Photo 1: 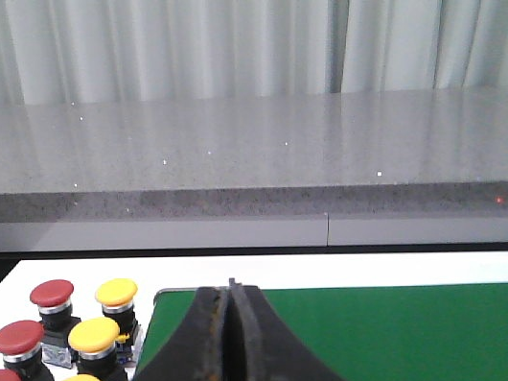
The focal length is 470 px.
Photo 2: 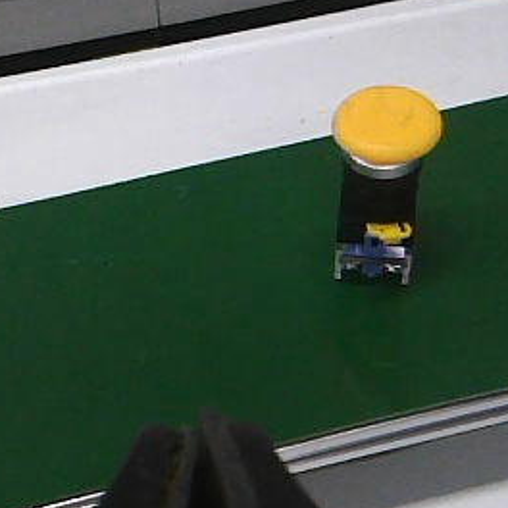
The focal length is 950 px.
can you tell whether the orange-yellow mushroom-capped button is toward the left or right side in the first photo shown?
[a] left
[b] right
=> a
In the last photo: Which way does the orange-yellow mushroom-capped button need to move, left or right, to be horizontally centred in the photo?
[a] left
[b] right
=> a
